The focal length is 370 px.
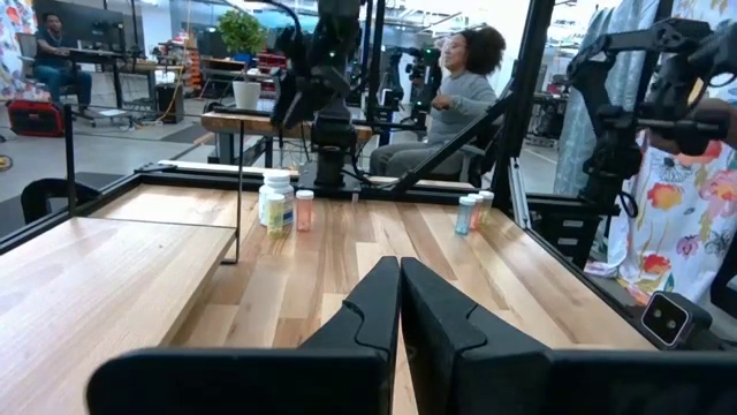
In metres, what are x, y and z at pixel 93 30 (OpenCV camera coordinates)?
(-2.901, -1.880, 3.858)

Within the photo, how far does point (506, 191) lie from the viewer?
781mm

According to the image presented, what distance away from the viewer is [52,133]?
3679 millimetres

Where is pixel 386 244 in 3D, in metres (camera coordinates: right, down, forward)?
(0.024, 0.055, 0.587)

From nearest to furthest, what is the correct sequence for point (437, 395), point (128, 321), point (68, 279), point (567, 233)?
point (437, 395) → point (128, 321) → point (68, 279) → point (567, 233)

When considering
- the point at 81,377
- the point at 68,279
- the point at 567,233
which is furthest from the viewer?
the point at 567,233

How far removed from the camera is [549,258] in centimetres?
59.3

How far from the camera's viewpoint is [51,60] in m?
3.711

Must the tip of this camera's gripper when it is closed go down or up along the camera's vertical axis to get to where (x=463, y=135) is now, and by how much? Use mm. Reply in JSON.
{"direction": "up", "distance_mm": 168}

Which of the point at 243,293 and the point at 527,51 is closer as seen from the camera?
the point at 243,293

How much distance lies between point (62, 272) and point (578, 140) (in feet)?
10.106

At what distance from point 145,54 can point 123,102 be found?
63.1cm

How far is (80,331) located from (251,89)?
5.485 feet

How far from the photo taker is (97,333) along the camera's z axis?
0.292m

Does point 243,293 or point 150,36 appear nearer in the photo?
point 243,293

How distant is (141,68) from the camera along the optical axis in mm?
4055

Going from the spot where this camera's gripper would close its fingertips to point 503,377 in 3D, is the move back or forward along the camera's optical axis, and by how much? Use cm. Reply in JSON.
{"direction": "back", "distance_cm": 6.5}

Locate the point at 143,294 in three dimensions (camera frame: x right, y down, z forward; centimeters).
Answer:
(-20.9, 7.7, 33.9)

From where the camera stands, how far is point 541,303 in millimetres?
467

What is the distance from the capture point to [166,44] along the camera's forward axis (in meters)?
4.016

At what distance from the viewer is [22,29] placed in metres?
3.575

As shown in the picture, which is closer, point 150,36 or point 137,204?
point 137,204

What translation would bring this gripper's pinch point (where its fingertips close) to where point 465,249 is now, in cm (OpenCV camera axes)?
(14.2, 4.4, 48.7)

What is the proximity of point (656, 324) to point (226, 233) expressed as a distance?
536 mm

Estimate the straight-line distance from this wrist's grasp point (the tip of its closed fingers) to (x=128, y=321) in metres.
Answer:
0.299

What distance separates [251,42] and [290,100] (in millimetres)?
1459
